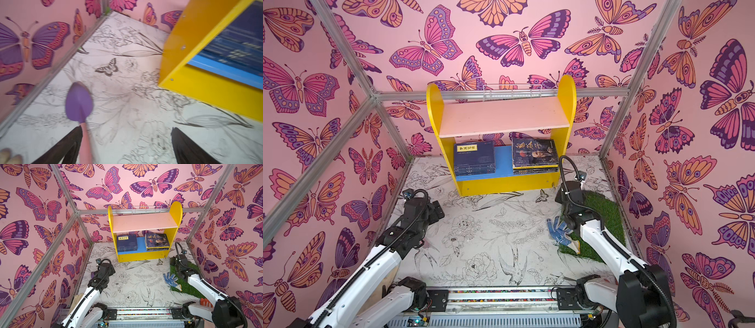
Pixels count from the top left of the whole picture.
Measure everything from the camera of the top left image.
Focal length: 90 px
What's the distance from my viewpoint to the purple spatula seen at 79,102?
26.2 cm.
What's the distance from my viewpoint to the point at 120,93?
29.7 cm.
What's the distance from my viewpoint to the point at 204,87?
33.2 cm.
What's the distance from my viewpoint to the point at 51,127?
23.5 cm.
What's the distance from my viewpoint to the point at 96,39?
38.5 cm.
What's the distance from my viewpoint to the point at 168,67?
27.9 cm.
